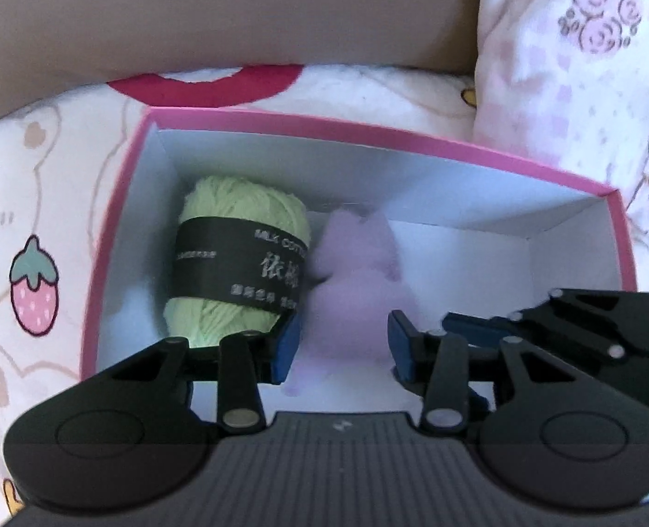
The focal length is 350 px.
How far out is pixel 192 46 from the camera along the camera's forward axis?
224 mm

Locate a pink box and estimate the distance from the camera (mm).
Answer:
[382,134], 152 mm

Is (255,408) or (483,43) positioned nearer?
(255,408)

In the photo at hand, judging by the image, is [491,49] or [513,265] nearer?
[491,49]

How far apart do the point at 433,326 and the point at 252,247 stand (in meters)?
0.145

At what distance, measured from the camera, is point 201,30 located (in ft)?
0.692

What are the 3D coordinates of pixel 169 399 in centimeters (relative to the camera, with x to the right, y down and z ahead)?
(-3.4, 3.0, 6.6)

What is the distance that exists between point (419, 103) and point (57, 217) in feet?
1.056

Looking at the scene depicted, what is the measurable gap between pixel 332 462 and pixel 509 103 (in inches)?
9.76

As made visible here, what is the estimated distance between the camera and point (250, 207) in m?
0.174

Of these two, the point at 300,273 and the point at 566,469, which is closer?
the point at 566,469

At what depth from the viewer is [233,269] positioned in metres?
0.161

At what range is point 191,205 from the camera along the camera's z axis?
0.180 m

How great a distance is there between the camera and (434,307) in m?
0.243

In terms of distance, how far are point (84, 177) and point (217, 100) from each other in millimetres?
130

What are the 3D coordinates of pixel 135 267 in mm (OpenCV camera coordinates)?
(-93, 3, 153)

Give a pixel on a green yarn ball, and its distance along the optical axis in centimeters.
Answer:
(239, 266), 16.2 centimeters

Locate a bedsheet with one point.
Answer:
(35, 238)

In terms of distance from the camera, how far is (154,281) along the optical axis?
0.586 feet

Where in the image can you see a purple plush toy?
(354, 284)

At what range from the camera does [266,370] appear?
0.105 metres
